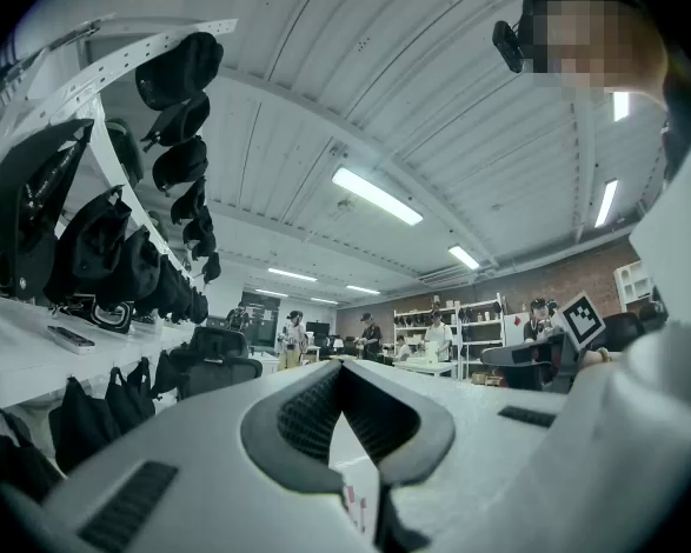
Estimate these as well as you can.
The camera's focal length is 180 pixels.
Tell me how far into the scene the point at (493,222) sits, measured from the camera.

2.38 metres

Estimate, in the real 3D scene, the distance from the point at (497,338) to the point at (431,347).

2.09 metres

Does the camera see the point at (281,168) from a shorter distance than the point at (497,338)? Yes or no?

yes

Estimate the distance that separates the point at (493,222) and the point at (227,227).

4.74 metres

How far apart, point to point, are the point at (377,232) and the point at (378,251)?

0.72 metres

Can you see whether the point at (378,251) or the point at (377,232) is farther from the camera?

the point at (378,251)

